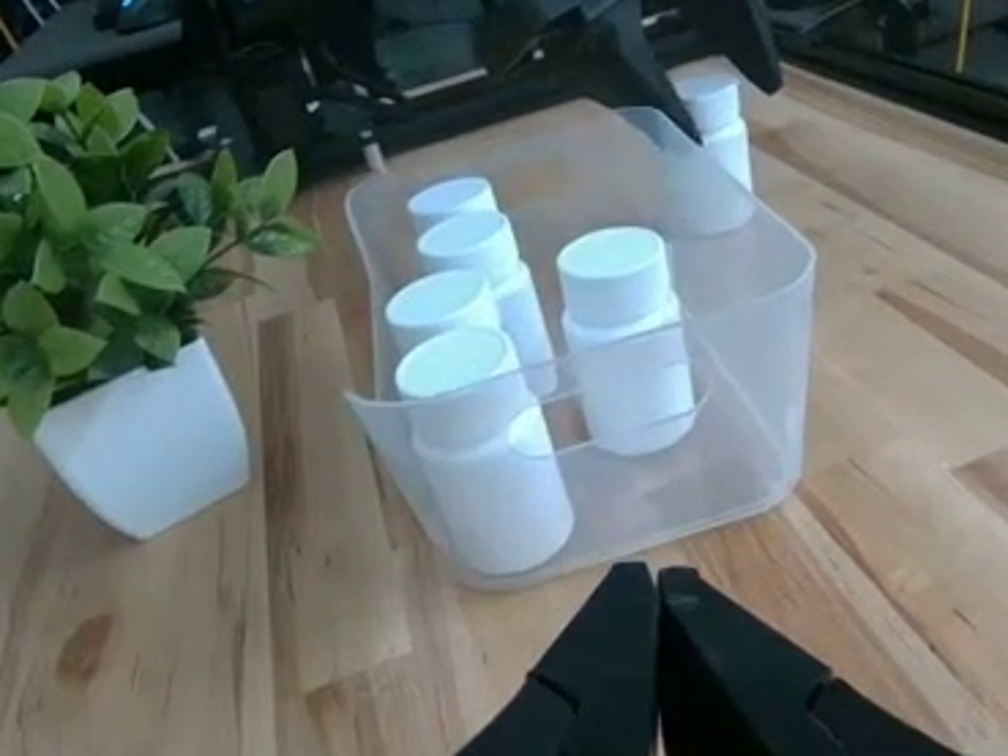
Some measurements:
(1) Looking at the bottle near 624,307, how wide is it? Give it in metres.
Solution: approx. 0.029 metres
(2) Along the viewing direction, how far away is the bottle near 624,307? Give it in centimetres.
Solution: approx. 28.5 centimetres
